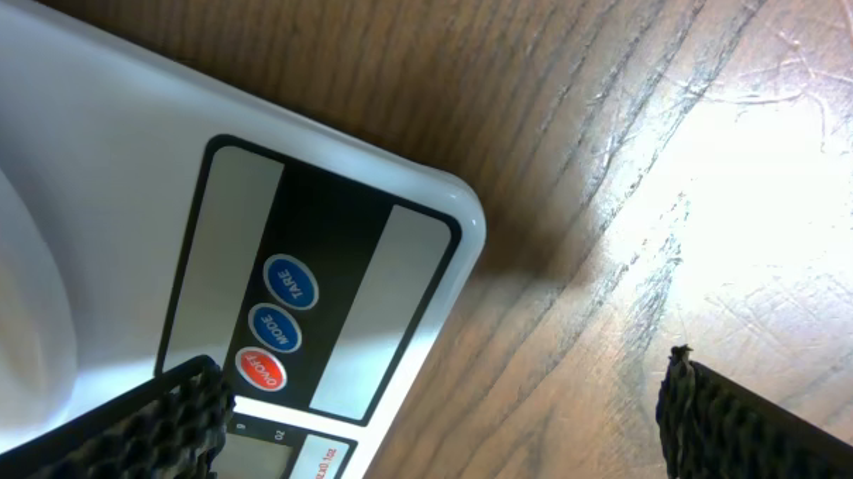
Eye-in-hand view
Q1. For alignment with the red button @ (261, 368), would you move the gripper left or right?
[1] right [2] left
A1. [2]

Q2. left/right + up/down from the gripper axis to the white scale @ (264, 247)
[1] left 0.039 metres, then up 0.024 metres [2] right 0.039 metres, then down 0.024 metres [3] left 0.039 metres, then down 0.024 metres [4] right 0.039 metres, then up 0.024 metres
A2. [1]

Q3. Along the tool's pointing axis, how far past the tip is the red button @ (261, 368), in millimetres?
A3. 17 millimetres

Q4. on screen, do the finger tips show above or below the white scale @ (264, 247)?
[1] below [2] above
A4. [1]

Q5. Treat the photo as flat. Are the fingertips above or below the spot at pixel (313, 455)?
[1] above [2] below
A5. [1]

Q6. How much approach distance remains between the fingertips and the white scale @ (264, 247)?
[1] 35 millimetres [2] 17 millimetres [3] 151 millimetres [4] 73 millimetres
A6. [2]

